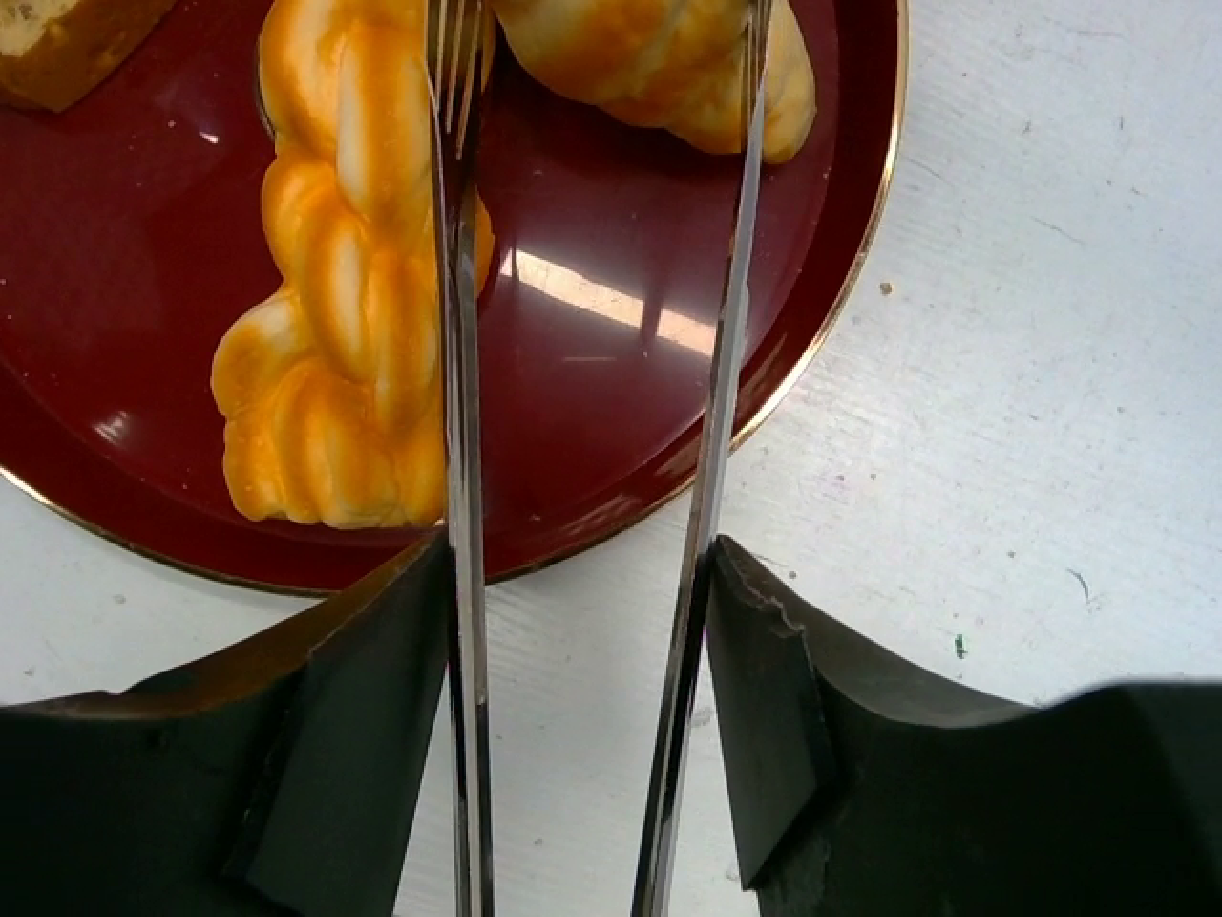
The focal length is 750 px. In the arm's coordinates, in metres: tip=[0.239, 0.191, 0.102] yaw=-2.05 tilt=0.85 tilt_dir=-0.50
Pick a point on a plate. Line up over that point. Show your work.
Plate: pixel (134, 253)
Where the gripper would land: (584, 515)
Gap right in the picture ≈ -0.137 m
Gap up in the picture ≈ 0.077 m
Picture right, in the arm's axes = (cos(yaw), sin(yaw)) = (cos(-2.05), sin(-2.05)) = (-0.461, -0.887)
Picture up, in the arm's axes = (-sin(yaw), cos(yaw)) = (0.887, -0.461)
Move = gap right * picture right + gap up * picture up = -0.137 * (-0.461, -0.887) + 0.077 * (0.887, -0.461) = (0.131, 0.086) m
New position = tip + move = (0.239, 0.191) + (0.131, 0.086) = (0.370, 0.277) m
Distance to move = sqrt(0.131^2 + 0.086^2) = 0.157 m
Already lined up (within 0.02 m)? 0.157 >= 0.02, so no
